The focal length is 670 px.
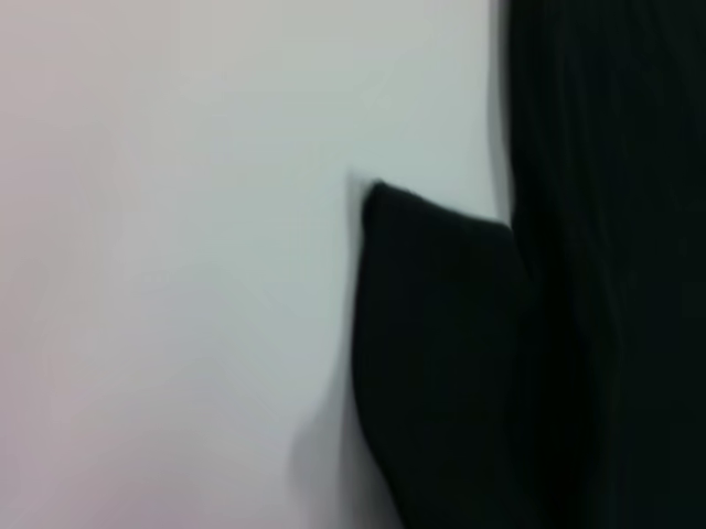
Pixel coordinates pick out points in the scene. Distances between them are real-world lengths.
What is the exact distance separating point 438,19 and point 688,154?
207mm

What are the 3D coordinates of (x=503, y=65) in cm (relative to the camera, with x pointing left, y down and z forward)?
(-8.0, -10.3, 34.3)

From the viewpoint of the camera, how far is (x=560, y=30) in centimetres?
36.7

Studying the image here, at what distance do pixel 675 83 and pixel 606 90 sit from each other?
8.2cm

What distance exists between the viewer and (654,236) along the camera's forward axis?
0.374 m

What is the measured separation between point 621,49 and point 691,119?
7.1cm

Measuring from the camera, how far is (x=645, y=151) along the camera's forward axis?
1.311ft

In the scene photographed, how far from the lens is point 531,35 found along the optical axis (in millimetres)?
353

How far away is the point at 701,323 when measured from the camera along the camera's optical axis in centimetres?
37.3

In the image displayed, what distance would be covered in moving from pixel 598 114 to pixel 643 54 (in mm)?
84

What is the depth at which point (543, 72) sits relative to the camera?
0.346 meters

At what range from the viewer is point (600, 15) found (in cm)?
40.8

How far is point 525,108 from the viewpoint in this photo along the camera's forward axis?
33.6cm

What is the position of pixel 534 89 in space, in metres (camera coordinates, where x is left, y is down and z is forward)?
(-0.095, -0.090, 0.341)

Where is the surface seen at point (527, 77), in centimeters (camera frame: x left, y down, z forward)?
(-9.2, -9.7, 34.3)

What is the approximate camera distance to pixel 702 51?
1.555 ft

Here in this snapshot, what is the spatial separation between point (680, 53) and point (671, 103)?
48 mm
